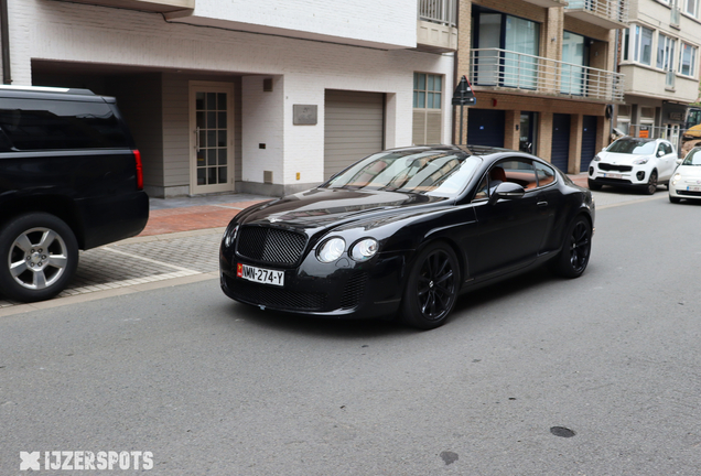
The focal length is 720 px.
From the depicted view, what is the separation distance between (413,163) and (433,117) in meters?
14.1

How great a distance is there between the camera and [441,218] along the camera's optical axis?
5.89 meters

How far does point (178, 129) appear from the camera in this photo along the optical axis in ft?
50.9

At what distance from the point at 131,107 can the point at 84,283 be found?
9.31 meters

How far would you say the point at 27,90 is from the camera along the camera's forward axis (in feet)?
21.4

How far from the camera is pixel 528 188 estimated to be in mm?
7340

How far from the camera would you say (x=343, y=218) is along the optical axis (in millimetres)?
5602

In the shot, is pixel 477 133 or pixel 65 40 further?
pixel 477 133

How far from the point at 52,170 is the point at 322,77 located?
1085 cm

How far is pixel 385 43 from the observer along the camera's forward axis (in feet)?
56.0

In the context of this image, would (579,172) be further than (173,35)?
Yes

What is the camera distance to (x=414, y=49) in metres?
19.2

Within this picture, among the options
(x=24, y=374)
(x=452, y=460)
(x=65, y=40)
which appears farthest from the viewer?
(x=65, y=40)

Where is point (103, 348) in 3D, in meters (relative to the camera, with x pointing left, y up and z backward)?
(1.79, -0.80, -5.20)

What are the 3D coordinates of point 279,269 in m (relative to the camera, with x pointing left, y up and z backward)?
(0.54, -0.24, -5.45)

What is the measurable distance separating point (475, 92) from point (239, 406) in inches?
779

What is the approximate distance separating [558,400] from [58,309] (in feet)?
14.4

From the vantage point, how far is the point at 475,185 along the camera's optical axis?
21.2 feet

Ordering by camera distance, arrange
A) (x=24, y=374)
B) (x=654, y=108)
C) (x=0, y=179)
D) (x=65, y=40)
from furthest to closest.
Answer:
(x=654, y=108), (x=65, y=40), (x=0, y=179), (x=24, y=374)

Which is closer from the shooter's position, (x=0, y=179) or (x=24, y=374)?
(x=24, y=374)

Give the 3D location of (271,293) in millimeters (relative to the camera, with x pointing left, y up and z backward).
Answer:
(606, -428, -5535)

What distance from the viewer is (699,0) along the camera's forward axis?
40.3 metres

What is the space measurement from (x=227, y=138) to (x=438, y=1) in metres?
7.13
